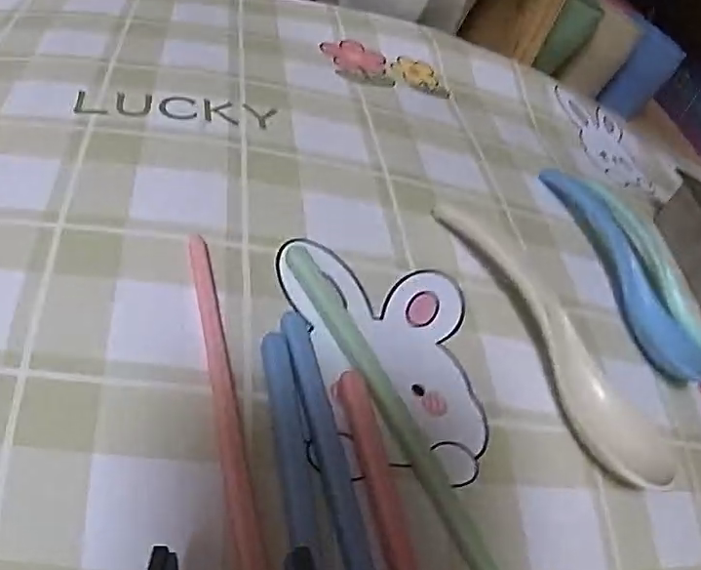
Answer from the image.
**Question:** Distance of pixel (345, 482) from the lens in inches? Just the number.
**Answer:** 6.3

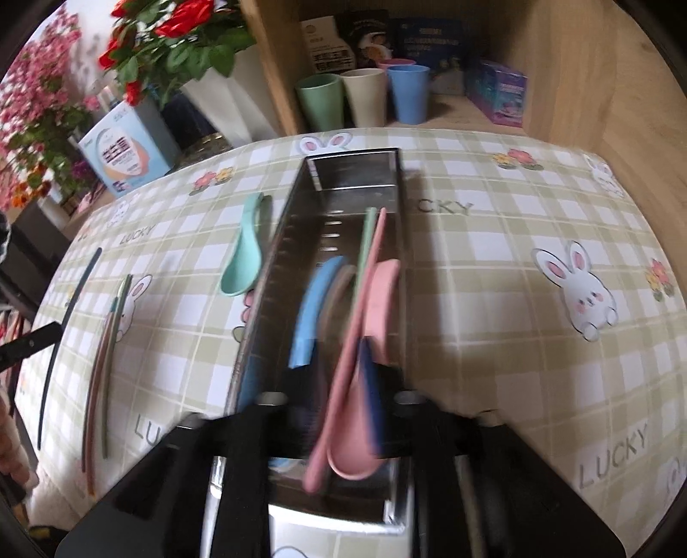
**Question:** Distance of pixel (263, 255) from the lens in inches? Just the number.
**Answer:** 9.1

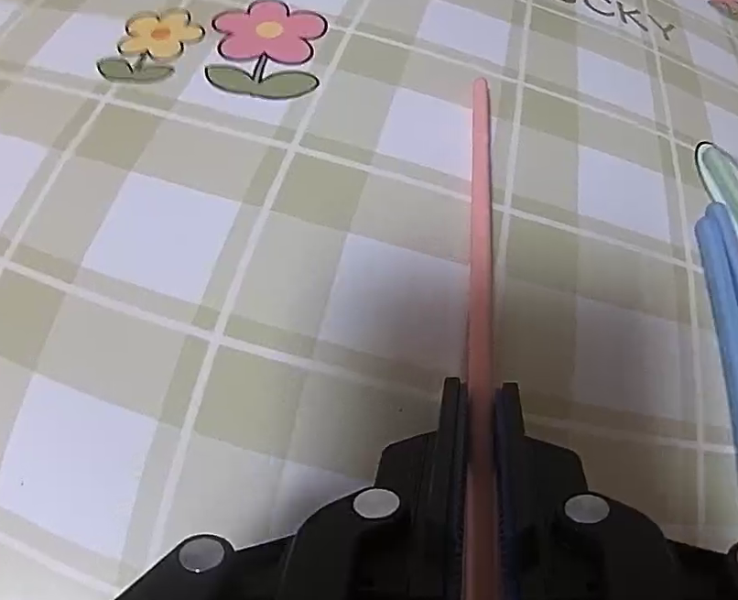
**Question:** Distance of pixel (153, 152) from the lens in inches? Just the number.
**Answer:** 6.0

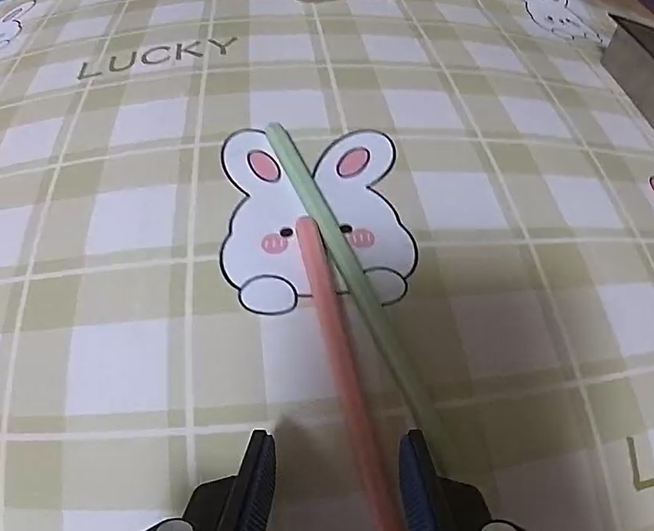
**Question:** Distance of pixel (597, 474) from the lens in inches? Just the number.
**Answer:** 5.1

